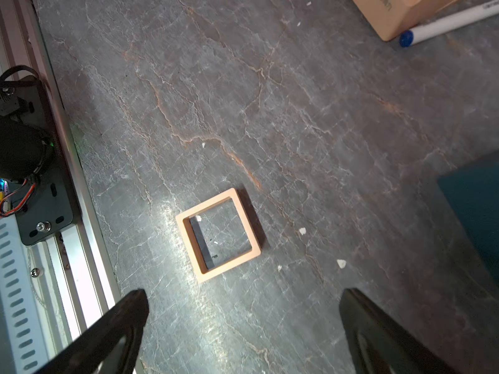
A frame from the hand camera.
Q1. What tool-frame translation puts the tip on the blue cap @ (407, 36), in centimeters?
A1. 18.3cm right, 12.0cm up and 21.3cm forward in the hand's frame.

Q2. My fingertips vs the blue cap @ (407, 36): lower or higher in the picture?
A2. In the picture, the fingertips appear lower than the blue cap @ (407, 36).

